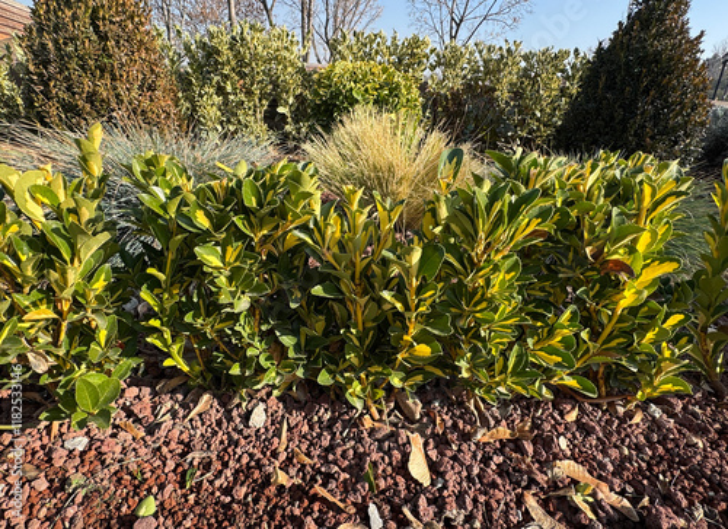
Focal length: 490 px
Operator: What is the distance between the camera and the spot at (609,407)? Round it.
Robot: Approximately 3 ft.
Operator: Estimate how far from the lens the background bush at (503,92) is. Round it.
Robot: Approximately 10 ft.
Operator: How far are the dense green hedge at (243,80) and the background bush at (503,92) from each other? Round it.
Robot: Approximately 5 ft.
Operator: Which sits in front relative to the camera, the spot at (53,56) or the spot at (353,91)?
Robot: The spot at (53,56).
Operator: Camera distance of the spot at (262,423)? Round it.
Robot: Approximately 3 ft.
